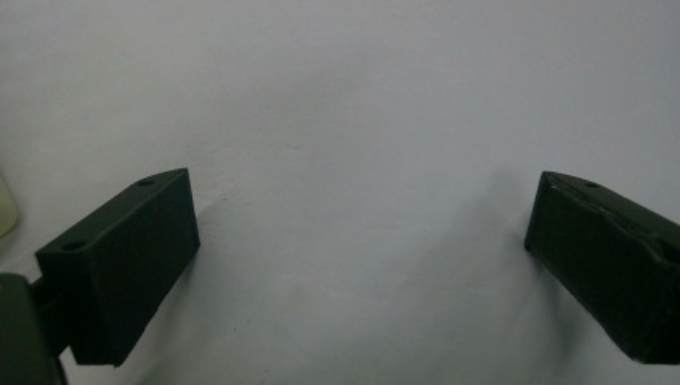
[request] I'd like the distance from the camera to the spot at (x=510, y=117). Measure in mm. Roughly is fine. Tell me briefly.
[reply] The spot at (x=510, y=117) sits about 119 millimetres away.
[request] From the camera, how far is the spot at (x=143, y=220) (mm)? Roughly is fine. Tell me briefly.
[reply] 68 millimetres, roughly.
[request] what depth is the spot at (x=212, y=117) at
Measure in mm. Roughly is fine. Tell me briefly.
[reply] It's roughly 116 millimetres from the lens.
